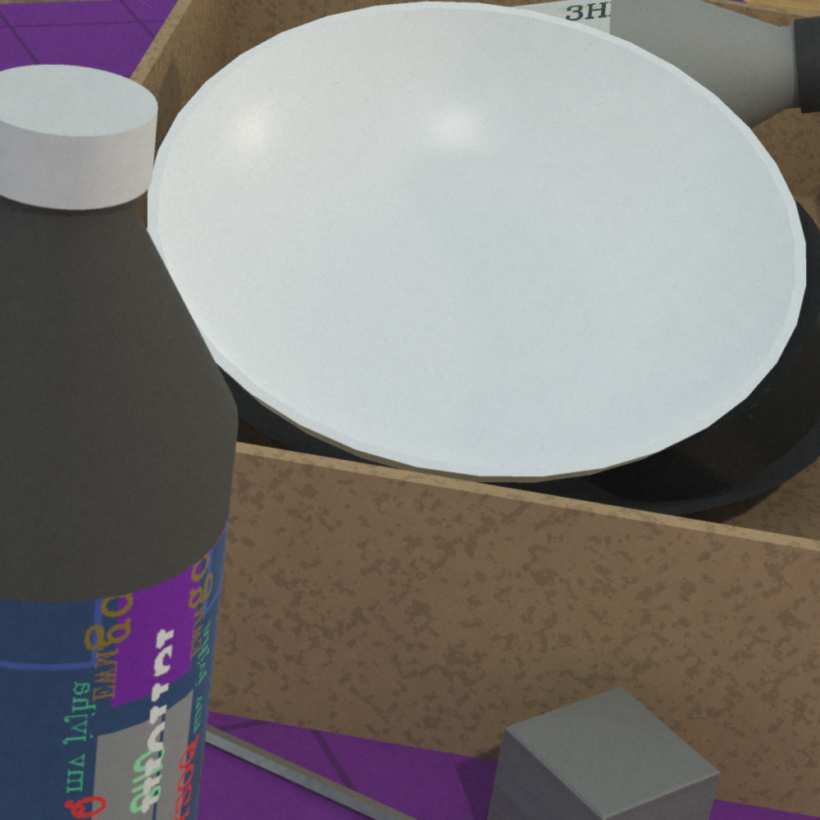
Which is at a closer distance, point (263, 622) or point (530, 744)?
point (530, 744)

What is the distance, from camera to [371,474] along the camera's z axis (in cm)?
50.3

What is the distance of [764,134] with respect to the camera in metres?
0.849

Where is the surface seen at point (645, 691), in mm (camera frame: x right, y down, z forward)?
(56, 67, 523)

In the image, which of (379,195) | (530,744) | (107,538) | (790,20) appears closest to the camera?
(107,538)

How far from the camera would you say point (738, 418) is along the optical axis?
0.587m

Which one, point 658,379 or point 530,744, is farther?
point 658,379

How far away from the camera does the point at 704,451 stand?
0.593 meters

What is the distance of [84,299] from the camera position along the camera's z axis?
0.365 meters

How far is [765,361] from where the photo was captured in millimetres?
573

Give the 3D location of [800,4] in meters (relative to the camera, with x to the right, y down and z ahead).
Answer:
(0.299, -0.310, 1.682)

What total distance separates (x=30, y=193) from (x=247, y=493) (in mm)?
162

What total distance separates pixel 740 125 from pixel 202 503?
296 mm

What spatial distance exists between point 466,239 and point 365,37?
68mm

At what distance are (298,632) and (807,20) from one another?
28.4 cm

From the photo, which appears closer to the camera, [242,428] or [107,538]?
[107,538]

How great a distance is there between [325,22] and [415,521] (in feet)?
0.643

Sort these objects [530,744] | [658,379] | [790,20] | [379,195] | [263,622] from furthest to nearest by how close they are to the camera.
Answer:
1. [790,20]
2. [379,195]
3. [658,379]
4. [263,622]
5. [530,744]

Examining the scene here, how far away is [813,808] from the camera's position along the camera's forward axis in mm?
535

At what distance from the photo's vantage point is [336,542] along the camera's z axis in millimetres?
512

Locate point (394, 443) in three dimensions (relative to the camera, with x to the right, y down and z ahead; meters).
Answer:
(-0.004, 0.009, 0.580)

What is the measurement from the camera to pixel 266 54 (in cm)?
63.3

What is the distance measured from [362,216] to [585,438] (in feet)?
0.341
